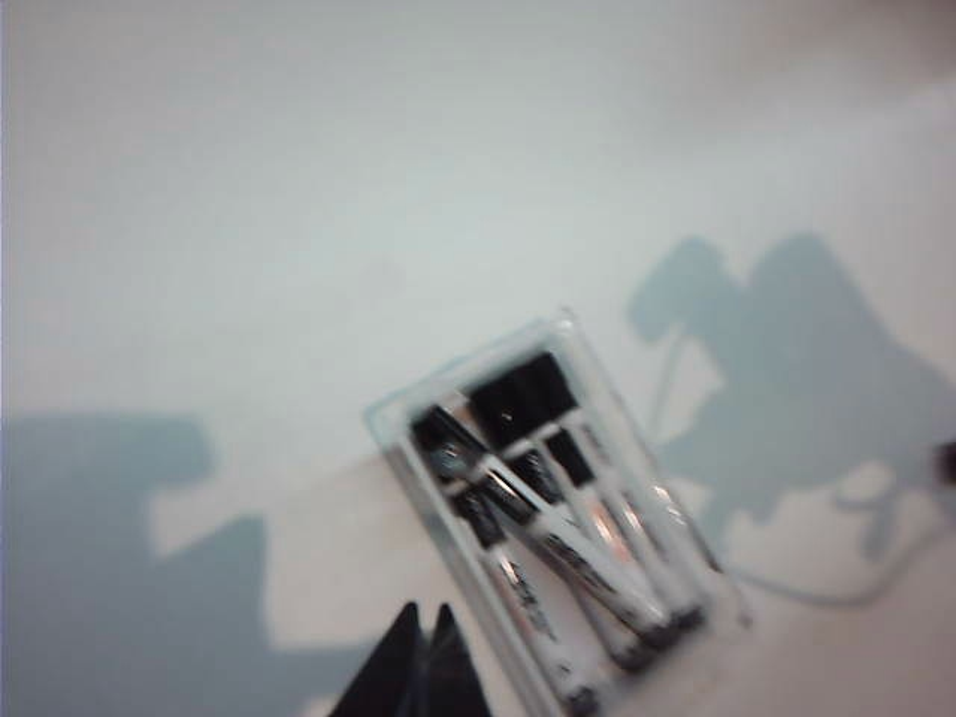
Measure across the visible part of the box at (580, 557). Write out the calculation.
Real size ≈ 15.8 cm
Edges: (468, 356), (641, 666)
Apparent size = √((641 - 468)² + (666 - 356)²) = 355 px
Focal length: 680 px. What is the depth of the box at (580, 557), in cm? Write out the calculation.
Distance from the camera = focal length · real size / apparent size = 680 · 15.8 / 355 = 30.3 cm
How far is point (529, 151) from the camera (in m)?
0.37
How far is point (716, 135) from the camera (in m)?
0.42
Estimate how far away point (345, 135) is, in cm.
34.0
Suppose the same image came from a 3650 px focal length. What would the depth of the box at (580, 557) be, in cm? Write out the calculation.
Distance from the camera = focal length · real size / apparent size = 3650 · 15.8 / 355 = 162.5 cm
